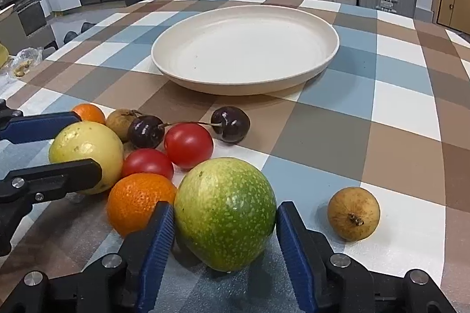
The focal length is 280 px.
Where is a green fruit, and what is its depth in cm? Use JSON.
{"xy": [225, 213], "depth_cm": 10.7}
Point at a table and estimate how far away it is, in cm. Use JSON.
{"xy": [409, 128], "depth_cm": 20.2}
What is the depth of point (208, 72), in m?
0.293
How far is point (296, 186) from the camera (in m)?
0.180
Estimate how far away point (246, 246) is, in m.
0.109
